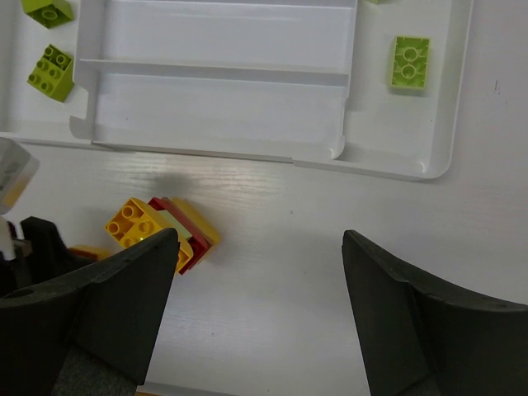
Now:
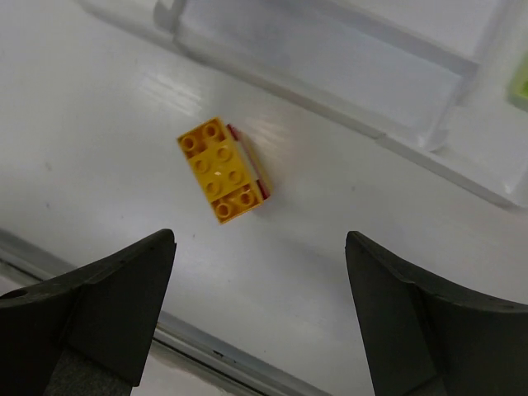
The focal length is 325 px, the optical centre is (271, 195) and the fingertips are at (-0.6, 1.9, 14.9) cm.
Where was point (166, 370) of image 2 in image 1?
out of view
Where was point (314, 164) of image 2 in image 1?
[249, 203]
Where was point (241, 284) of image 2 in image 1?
[224, 333]
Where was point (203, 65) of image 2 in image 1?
[127, 153]
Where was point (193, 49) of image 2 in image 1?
[113, 145]
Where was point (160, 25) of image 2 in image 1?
[78, 135]
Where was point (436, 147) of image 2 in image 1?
[339, 153]
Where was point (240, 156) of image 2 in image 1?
[164, 222]
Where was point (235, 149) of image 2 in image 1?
[157, 219]
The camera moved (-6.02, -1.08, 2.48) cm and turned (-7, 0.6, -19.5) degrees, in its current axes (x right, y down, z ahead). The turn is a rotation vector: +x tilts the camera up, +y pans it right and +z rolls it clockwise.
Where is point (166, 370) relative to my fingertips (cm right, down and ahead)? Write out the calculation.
Same point in image 1: out of view, so can't triangulate
Depth by eye ≈ 32.9 cm
Right of the camera ≈ -10.8 cm
Down from the camera ≈ 17.9 cm
Offset = (right, down, depth) − fingertips = (-10.8, 17.9, 32.9) − (-0.6, 1.9, 14.9) = (-10.2, 16.0, 18.0) cm
Between the fingers? no
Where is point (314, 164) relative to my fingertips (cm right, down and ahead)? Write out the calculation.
Same point in image 1: (249, 203)
Lens distortion: small
With the camera's turn undone = (249, 203) rotated by (7, -0.6, 19.5) degrees = (251, 155)
Shift in x = 251 − 314 = -63 px
Pixels from centre = 251 − 271 = -20 px
Depth = (focal length × move right − pixels from centre × move ahead) ÷ shift = (325 × (-6.02) − (-20) × 2.48) ÷ (-63) = (-1956.5 − (-49.6)) ÷ (-63) = -1906.9 ÷ (-63) = 30.3 cm
Right of the camera = (x − centre x) × depth ÷ focal length = (314 − 271) × 30.3 ÷ 325 = 4.0 cm
Down from the camera = (y − centre y) × depth ÷ focal length = (164 − 195) × 30.3 ÷ 325 = -2.9 cm
Offset = (right, down, depth) − fingertips = (4.0, -2.9, 30.3) − (-0.6, 1.9, 14.9) = (4.6, -4.8, 15.4) cm
Between the fingers? no
